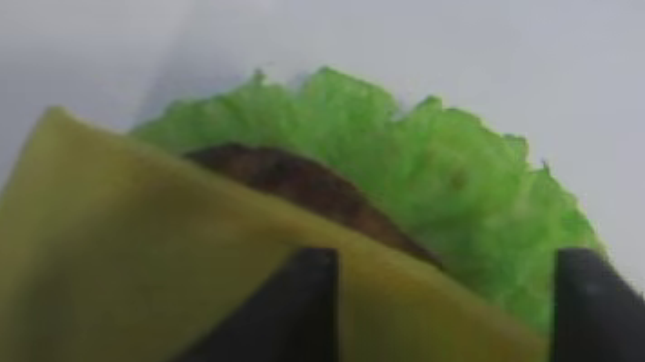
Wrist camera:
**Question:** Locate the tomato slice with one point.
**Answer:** Not visible

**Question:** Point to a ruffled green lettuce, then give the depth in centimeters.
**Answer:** (461, 180), 16.4 centimeters

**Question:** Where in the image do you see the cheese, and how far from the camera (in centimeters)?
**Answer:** (189, 323), 14.1 centimeters

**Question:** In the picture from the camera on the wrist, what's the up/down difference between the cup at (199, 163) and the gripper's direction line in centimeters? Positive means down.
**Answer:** Can't see any cup

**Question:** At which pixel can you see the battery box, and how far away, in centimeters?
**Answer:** Battery box not visible

